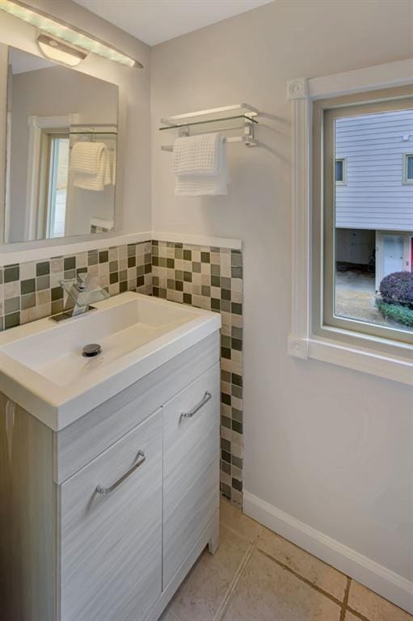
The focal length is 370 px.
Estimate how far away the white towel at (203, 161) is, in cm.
146.7
